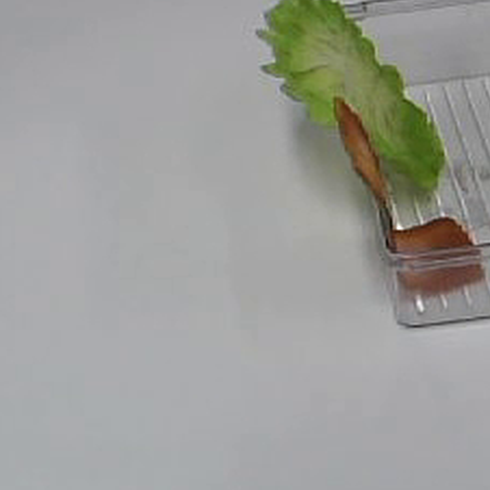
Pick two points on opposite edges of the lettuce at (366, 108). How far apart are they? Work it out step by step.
Real span ~ 11.3 cm
Edges: (274, 7), (434, 183)
Apparent span = sqrt((434 - 274)**2 + (183 - 7)**2) = 238 px
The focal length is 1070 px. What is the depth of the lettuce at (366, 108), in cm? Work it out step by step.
Distance = focal length * real span / apparent span = 1070 * 11.3 / 238 = 50.8 cm
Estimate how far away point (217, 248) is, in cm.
51.5
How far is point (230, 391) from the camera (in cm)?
45.6
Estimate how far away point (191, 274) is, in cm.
50.4
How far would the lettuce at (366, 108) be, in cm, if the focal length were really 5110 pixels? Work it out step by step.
Distance = focal length * real span / apparent span = 5110 * 11.3 / 238 = 242.6 cm
